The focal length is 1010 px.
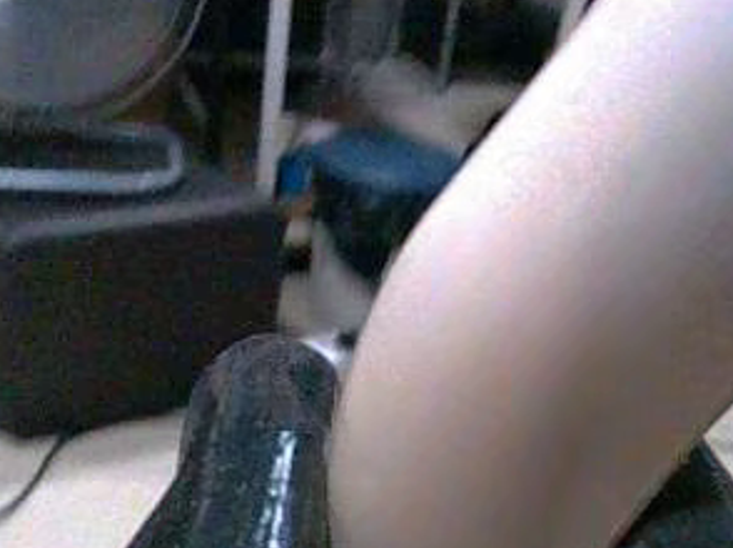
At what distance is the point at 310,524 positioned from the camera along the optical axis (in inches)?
2.58

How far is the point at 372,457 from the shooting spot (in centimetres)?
6.6

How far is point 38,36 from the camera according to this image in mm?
1093

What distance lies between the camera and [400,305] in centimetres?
6.7

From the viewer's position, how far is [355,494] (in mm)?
67

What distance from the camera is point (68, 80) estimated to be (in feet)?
3.688

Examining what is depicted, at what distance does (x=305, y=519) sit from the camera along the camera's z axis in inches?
2.57

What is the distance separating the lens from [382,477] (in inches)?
2.58
